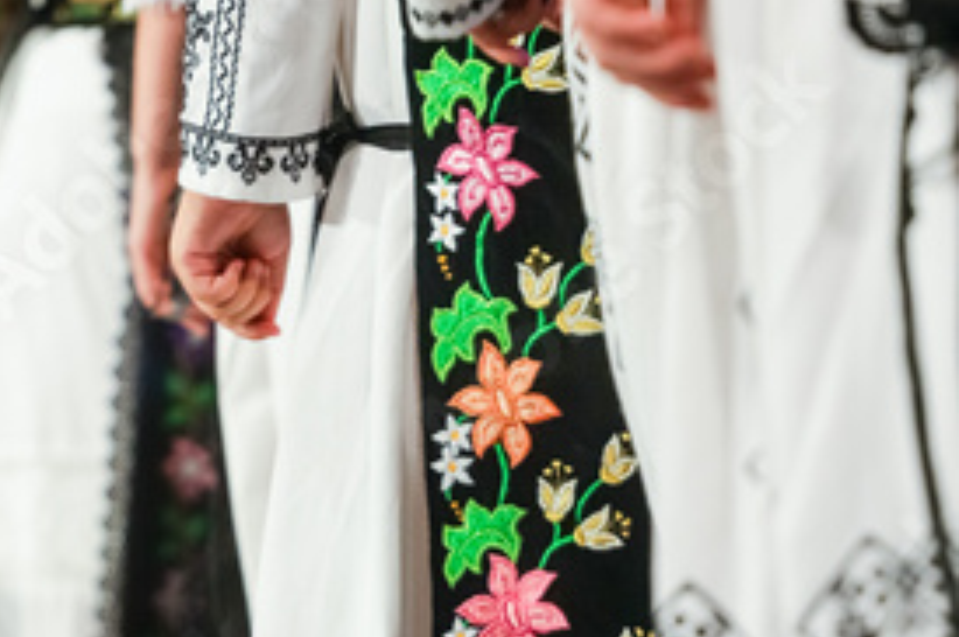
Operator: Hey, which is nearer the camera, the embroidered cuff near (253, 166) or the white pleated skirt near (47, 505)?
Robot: embroidered cuff
